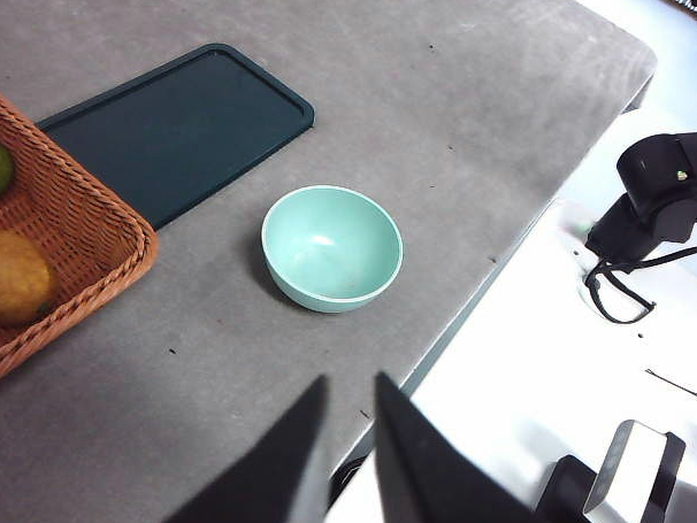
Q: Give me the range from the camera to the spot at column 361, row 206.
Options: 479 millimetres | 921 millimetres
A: 479 millimetres
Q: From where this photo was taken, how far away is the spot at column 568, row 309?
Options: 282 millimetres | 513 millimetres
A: 513 millimetres
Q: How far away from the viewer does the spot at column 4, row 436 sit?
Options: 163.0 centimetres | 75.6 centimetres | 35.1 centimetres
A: 35.1 centimetres
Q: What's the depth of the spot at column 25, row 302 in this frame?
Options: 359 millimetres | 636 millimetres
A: 359 millimetres
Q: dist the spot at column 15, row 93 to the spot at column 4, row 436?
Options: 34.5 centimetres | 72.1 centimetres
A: 34.5 centimetres
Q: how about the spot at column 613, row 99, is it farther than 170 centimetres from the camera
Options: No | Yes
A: No
